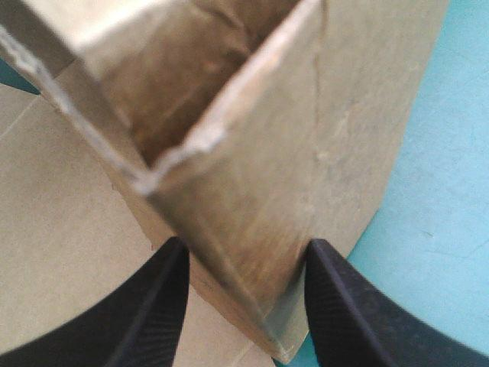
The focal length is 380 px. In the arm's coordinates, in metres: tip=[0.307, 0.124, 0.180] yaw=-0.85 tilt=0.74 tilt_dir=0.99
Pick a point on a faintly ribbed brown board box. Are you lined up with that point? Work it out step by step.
Faintly ribbed brown board box: at (293, 167)
Going straight down, the gripper lands at: (247, 265)
Gap right in the picture: about 0.019 m
Gap up in the picture: about 0.018 m
Picture right, in the arm's axes = (cos(yaw), sin(yaw)) = (cos(-0.85), sin(-0.85)) = (0.660, -0.751)
Picture up, in the arm's axes = (-sin(yaw), cos(yaw)) = (0.751, 0.660)
Move = gap right * picture right + gap up * picture up = 0.019 * (0.660, -0.751) + 0.018 * (0.751, 0.660) = (0.026, -0.002) m
New position = tip + move = (0.307, 0.124) + (0.026, -0.002) = (0.333, 0.122) m
Length of the move = sqrt(0.026^2 + (-0.002)^2) = 0.026 m
Lined up (within 0.02 m)? 0.026 >= 0.02, so no
